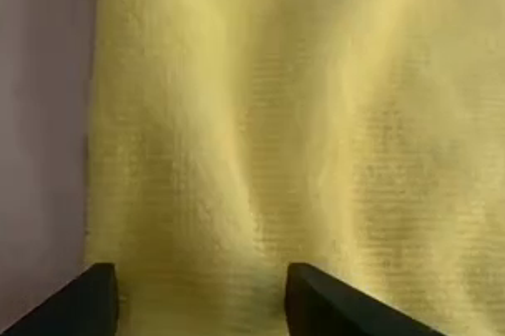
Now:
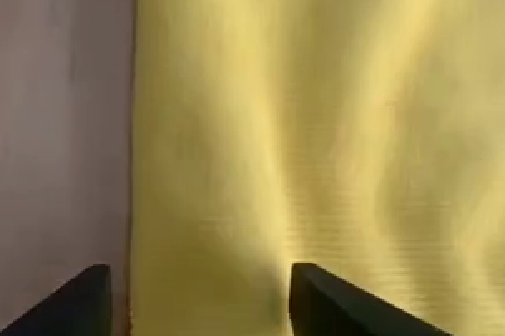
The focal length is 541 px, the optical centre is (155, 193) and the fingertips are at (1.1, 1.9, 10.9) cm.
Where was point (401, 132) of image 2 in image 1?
[373, 140]
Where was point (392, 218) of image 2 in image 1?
[366, 231]
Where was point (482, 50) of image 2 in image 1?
[456, 57]
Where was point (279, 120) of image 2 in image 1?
[244, 128]
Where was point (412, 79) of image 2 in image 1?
[384, 85]
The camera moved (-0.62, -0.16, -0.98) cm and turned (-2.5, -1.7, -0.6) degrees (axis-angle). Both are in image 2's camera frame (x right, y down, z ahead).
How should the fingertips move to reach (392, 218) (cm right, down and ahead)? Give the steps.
Same point in image 1: (366, 231)
Lens distortion: small
Corrected for the turn = (366, 231) rotated by (2.5, 1.7, 0.6) degrees = (384, 210)
Shift in x = 384 − 392 = -8 px, too small to triangulate
Depth by eye ≈ 13.0 cm
Right of the camera = (x − centre x) × depth ÷ focal length = (392 − 155) × 13.0 ÷ 541 = 5.7 cm
Down from the camera = (y − centre y) × depth ÷ focal length = (218 − 193) × 13.0 ÷ 541 = 0.6 cm
Offset = (right, down, depth) − fingertips = (5.7, 0.6, 13.0) − (1.1, 1.9, 10.9) = (4.6, -1.3, 2.1) cm
Between the fingers? no
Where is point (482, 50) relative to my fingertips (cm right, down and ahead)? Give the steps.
Same point in image 1: (456, 57)
Lens distortion: small
Corrected for the turn = (456, 57) rotated by (2.5, 1.7, 0.6) degrees = (483, 32)
Shift in y = 32 − 50 = -18 px
Pixels from centre = 32 − 193 = -161 px
Depth = (focal length × move down − pixels from centre × move ahead) ÷ shift = (541 × (-0.16) − (-161) × (-0.98)) ÷ (-18) = (-86.56 − 157.78) ÷ (-18) = -244.34 ÷ (-18) = 13.6 cm
Right of the camera = (x − centre x) × depth ÷ focal length = (482 − 155) × 13.6 ÷ 541 = 8.2 cm
Down from the camera = (y − centre y) × depth ÷ focal length = (50 − 193) × 13.6 ÷ 541 = -3.6 cm
Offset = (right, down, depth) − fingertips = (8.2, -3.6, 13.6) − (1.1, 1.9, 10.9) = (7.1, -5.5, 2.7) cm
Between the fingers? no
